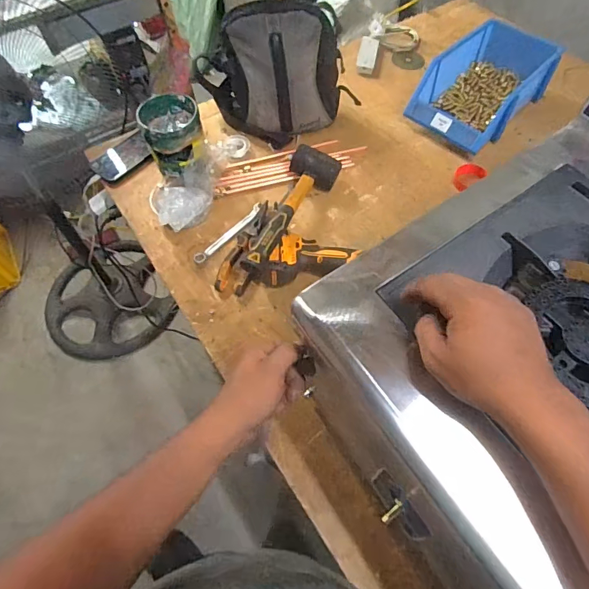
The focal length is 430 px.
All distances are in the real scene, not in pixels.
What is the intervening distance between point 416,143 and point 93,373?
4.312 ft

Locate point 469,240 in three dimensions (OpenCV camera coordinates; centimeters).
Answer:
(17.9, -5.7, 41.9)

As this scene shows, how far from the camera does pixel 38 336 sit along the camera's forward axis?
1.625 m

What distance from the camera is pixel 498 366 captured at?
29.5 centimetres

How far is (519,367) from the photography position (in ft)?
0.959

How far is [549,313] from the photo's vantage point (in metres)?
0.426

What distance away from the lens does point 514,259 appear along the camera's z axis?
0.429 metres

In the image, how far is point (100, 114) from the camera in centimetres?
183.3

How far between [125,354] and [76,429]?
26.6 centimetres

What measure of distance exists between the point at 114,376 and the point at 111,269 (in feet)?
1.223

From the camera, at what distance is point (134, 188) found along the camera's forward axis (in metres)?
0.863

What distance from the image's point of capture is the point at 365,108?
952 millimetres

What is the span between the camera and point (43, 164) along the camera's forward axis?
5.586ft

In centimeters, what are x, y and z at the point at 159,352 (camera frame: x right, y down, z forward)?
(-46.9, 18.8, 157.5)

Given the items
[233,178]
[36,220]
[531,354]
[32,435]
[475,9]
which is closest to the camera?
[531,354]

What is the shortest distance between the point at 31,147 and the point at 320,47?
136.0 cm

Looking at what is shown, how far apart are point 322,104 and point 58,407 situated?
1.322 meters

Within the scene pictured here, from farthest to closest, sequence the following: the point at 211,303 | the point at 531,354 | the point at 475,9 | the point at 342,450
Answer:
the point at 475,9
the point at 211,303
the point at 342,450
the point at 531,354

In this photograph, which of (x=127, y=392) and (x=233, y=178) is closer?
(x=233, y=178)

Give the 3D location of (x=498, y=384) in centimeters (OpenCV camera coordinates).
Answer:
(14.2, 6.0, 29.6)

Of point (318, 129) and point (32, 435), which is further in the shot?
point (32, 435)

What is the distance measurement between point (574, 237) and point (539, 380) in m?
0.235
